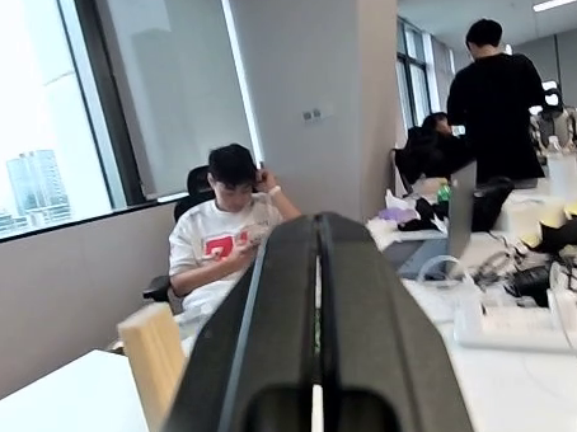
So how far is point x=511, y=372 from point x=514, y=277 in cm?
=> approx 29.4 cm
Report the point-to-point distance between point x=178, y=259 and point x=247, y=276. Report lengths in cm.
=> About 160.7 cm, straight-line.
Looking at this photo, what's the depth of point x=511, y=372 in cm?
=> Approximately 50.4 cm.
Along the viewing direction, how far away is point x=514, y=277 in cm?
=> It's about 74.2 cm away.
Work out how far point x=247, y=276 is from the camera's viewpoint. Report lengths in cm.
=> Maybe 7.4 cm.
